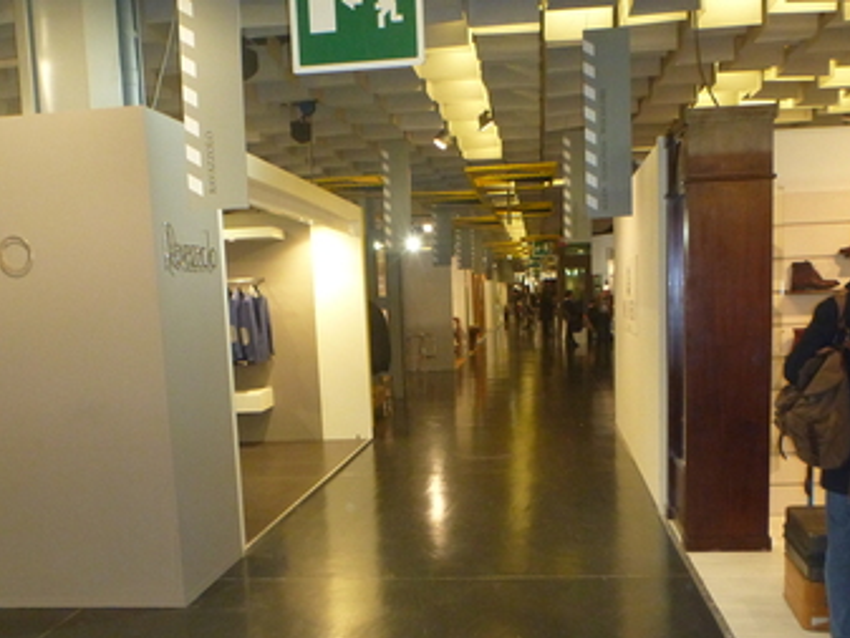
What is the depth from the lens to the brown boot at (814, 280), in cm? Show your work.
Edge pixels: (788, 283), (839, 283)
Physical size across the view: about 31.8 cm
Size in the image = 839 - 788 = 51 px
Focal length: about 980 px
Depth = focal length * physical size / size in the image = 980 * 31.8 / 51 = 611.1 cm
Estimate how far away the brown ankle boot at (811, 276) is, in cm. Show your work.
Edge pixels: (789, 281), (839, 281)
Physical size across the view: about 31.4 cm
Size in the image = 839 - 789 = 50 px
Depth = focal length * physical size / size in the image = 980 * 31.4 / 50 = 615.4 cm
